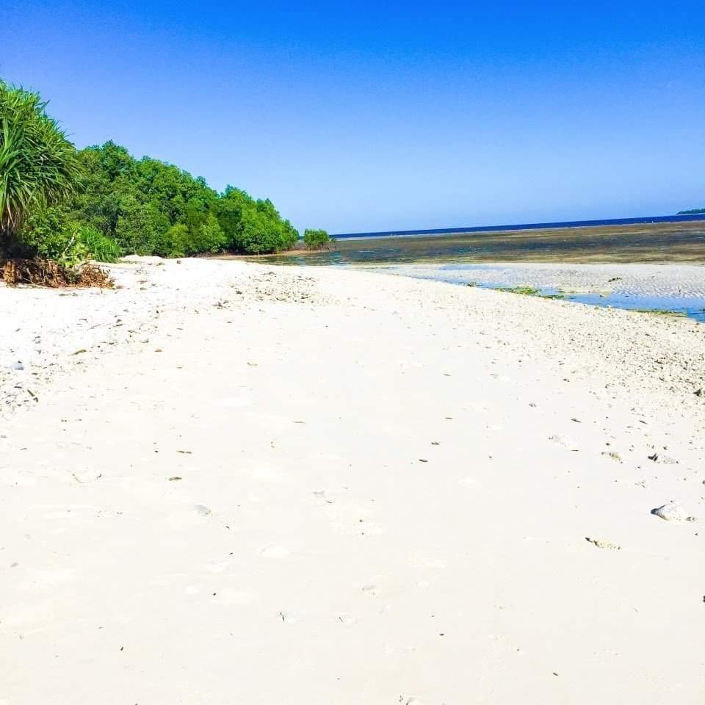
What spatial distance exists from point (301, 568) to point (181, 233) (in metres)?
54.3

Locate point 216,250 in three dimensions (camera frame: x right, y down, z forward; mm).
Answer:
(-14515, -10915, 60844)

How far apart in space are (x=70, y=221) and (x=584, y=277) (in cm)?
2393

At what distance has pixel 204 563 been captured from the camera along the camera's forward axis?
10.3ft

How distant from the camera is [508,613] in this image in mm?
2877

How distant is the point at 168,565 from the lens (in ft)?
10.2

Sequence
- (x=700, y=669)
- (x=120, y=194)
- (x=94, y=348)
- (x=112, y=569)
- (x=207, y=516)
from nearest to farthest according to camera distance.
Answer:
(x=700, y=669) < (x=112, y=569) < (x=207, y=516) < (x=94, y=348) < (x=120, y=194)

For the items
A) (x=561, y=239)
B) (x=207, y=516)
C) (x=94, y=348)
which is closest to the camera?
(x=207, y=516)

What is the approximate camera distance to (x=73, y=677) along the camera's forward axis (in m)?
2.28

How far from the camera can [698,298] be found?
19.9 m

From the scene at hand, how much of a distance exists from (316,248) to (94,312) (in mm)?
65457

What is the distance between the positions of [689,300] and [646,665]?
20.2m

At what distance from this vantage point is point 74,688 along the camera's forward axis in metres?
2.23

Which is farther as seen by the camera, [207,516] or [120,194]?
[120,194]

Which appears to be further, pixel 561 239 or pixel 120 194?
pixel 561 239

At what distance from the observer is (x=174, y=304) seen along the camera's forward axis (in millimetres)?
12719

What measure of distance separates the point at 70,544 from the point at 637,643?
299 cm

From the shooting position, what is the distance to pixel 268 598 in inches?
114

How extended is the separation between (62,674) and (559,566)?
259 cm

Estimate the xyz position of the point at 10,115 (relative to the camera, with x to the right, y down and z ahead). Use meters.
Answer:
(-7.39, -5.12, 12.35)

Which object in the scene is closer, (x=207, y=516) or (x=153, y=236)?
(x=207, y=516)

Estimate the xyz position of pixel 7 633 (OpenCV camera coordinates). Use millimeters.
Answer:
(-1501, 1223, 2486)

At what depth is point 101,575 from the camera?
116 inches
